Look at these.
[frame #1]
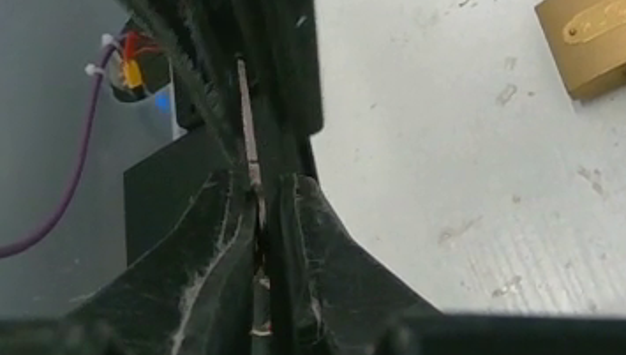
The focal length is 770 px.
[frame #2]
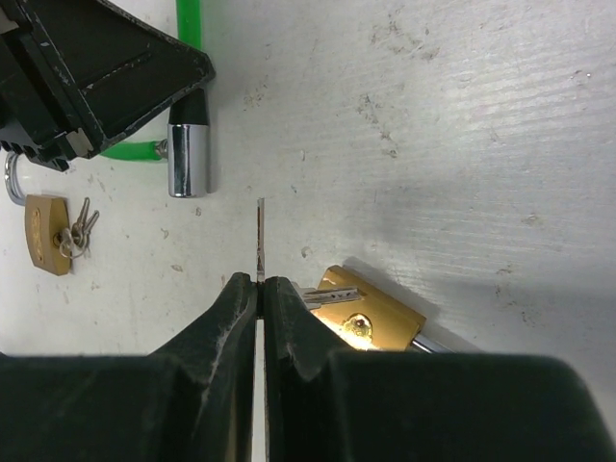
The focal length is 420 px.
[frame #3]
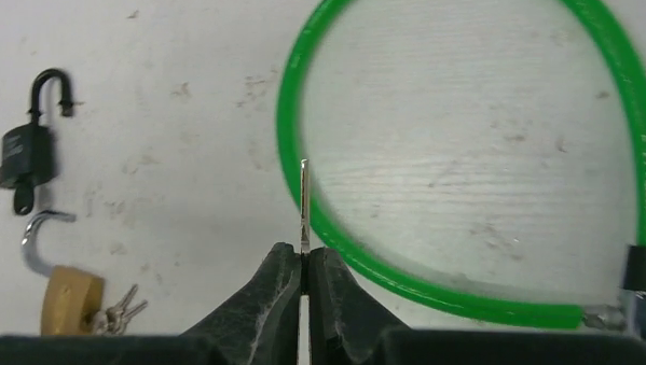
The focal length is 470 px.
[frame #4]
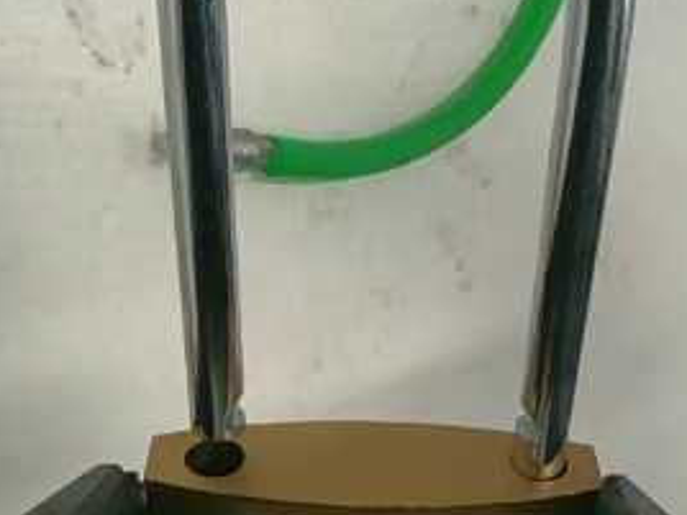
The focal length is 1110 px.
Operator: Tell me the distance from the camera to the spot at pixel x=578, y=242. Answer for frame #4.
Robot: Looks like 120 mm.
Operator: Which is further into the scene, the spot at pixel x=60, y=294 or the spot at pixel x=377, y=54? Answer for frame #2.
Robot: Probably the spot at pixel x=60, y=294.
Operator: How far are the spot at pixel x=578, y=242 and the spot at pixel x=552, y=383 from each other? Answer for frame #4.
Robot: Somewhere around 18 mm.
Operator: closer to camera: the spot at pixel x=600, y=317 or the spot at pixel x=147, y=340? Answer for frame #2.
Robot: The spot at pixel x=600, y=317.
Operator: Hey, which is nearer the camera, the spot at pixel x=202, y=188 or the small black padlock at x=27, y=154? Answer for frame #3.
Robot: The spot at pixel x=202, y=188, I think.
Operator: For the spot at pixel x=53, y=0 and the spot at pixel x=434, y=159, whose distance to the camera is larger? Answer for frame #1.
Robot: Looks like the spot at pixel x=53, y=0.
